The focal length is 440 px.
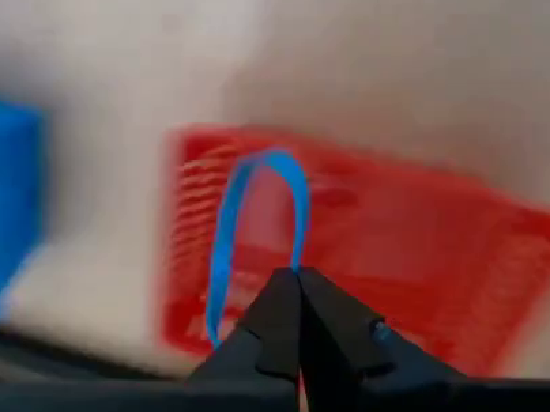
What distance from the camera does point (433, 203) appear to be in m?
0.22

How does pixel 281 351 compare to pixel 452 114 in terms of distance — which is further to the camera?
pixel 452 114

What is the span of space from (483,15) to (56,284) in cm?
28.2

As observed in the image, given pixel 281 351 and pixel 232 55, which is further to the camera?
pixel 232 55

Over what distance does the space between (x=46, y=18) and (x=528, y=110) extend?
228 millimetres

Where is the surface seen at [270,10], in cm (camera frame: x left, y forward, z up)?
(0.2, 19.6, 8.6)

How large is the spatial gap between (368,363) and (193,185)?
0.14 meters

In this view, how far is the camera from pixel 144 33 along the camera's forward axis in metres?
0.21

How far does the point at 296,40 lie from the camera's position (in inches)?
7.85

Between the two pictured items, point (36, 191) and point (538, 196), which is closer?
point (538, 196)

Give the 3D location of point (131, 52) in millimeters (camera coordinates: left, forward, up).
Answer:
(70, 213, 75)

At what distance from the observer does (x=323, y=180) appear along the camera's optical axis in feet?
0.73

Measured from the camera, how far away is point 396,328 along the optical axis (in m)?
0.25

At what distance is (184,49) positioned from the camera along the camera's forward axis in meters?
0.21

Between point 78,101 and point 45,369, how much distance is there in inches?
7.41

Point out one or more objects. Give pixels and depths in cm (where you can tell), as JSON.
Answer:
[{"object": "blue rubber band", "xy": [252, 229]}, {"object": "red basket", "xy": [385, 264], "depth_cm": 23.5}]

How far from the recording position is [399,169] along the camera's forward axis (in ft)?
0.68

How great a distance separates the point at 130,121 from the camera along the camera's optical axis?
22.8 cm
